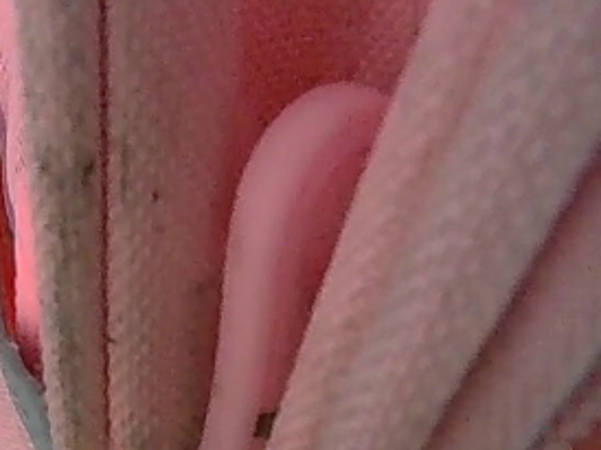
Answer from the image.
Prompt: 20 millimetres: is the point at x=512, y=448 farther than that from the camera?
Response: Yes

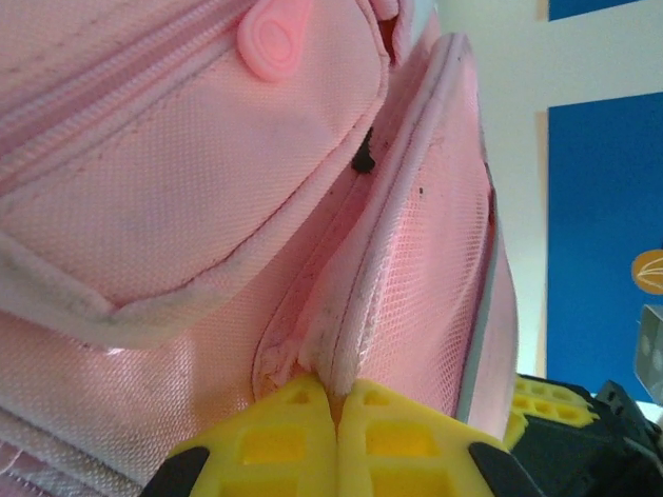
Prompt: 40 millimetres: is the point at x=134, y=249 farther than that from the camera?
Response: Yes

